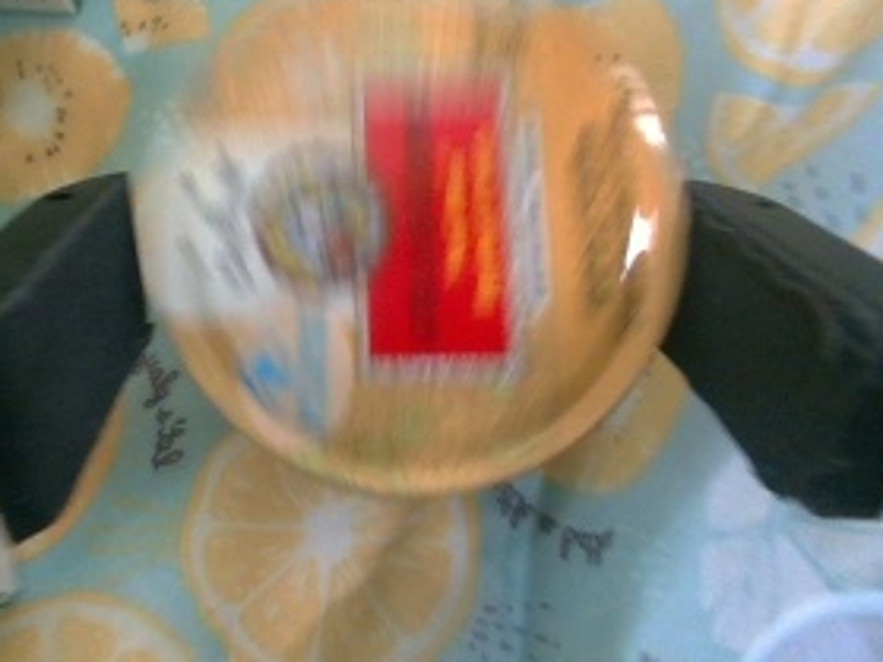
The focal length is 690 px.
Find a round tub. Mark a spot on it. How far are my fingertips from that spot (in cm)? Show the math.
Where the fingertips would meet: pixel (385, 252), depth ≈ 10.8 cm
Round tub: pixel (413, 248), depth ≈ 7.6 cm
Forward = object depth − fingertip depth = 7.6 − 10.8 = -3.2 cm
Right of the fingertips ≈ 0.2 cm
Down from the fingertips ≈ 0.1 cm
Distance = √(forward² + right² + down²) = √((-3.2)² + 0.2² + 0.1²) = 3.2 cm
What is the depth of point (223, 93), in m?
0.076
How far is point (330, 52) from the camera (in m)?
0.075
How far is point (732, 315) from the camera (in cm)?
7.8
